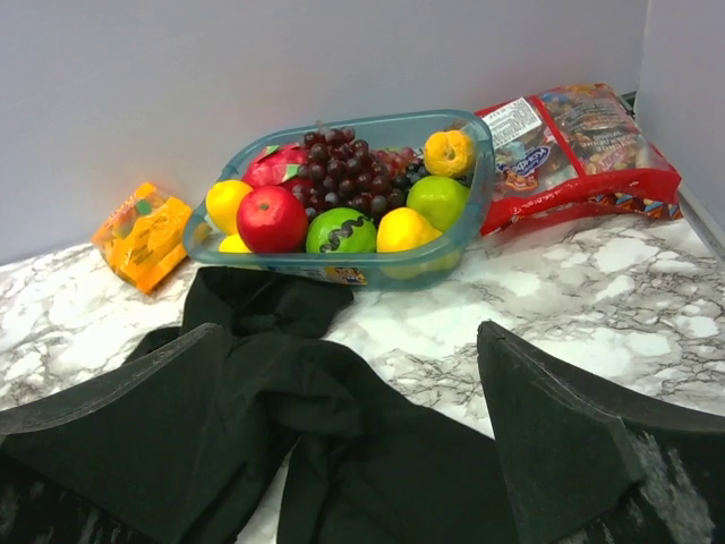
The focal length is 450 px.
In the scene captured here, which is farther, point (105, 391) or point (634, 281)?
point (634, 281)

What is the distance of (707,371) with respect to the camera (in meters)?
0.346

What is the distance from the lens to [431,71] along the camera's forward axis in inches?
23.02

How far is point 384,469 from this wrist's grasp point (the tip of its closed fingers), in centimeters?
25.1

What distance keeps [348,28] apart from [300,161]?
0.562ft

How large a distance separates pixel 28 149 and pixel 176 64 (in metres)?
0.281

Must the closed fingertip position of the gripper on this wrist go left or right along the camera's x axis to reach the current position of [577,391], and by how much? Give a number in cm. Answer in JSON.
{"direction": "right", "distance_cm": 4.7}

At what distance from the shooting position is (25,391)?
57.6 centimetres

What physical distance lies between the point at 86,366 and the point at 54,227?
1.082 feet

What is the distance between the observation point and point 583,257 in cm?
44.8

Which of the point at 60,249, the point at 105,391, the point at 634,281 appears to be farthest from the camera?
the point at 60,249

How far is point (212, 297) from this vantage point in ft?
1.495

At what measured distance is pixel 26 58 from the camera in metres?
0.560

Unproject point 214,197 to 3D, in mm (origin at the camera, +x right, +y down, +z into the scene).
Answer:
(-187, -95, 550)

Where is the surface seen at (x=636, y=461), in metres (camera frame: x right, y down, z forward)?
(0.038, 0.026, 0.062)

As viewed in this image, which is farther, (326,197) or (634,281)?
(326,197)

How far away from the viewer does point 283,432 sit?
0.359 m

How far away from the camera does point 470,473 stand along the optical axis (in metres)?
0.338

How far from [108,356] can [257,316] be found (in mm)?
247

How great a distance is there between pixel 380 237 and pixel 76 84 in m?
0.471

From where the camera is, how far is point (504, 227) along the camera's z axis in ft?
1.494

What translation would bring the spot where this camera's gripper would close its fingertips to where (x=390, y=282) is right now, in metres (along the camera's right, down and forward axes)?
(0.033, -0.011, 0.333)

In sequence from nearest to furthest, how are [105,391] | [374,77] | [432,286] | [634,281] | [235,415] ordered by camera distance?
[105,391] < [235,415] < [634,281] < [432,286] < [374,77]

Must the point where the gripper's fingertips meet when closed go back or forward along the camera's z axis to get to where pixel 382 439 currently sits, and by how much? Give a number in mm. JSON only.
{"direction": "forward", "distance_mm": 223}

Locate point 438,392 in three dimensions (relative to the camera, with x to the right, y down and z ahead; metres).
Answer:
(0.066, 0.107, 0.403)

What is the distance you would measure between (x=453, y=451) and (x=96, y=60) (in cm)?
62.5
